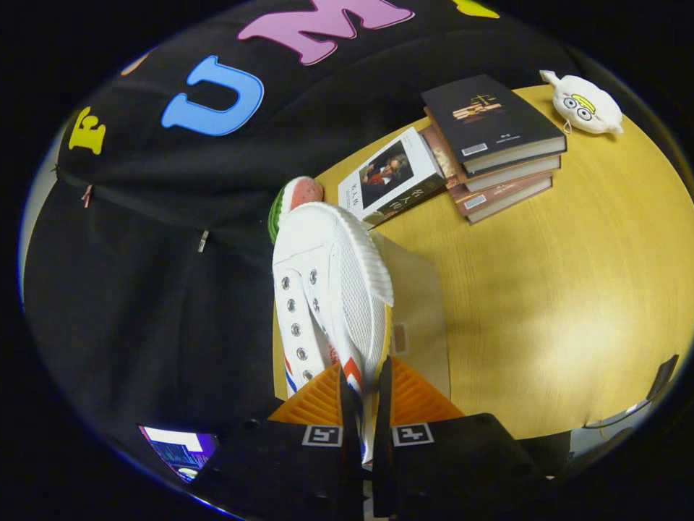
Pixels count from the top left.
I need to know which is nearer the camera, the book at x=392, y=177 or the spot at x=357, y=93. book at x=392, y=177
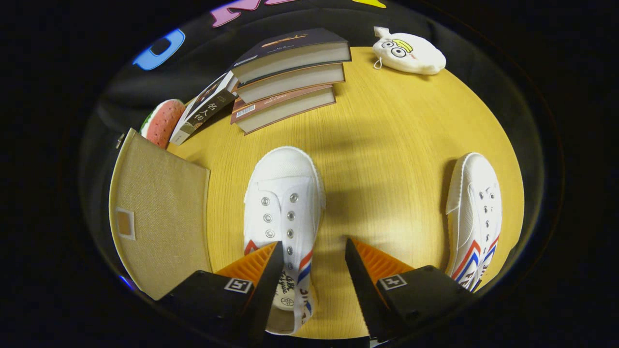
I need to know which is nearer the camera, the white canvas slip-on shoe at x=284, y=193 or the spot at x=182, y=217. white canvas slip-on shoe at x=284, y=193
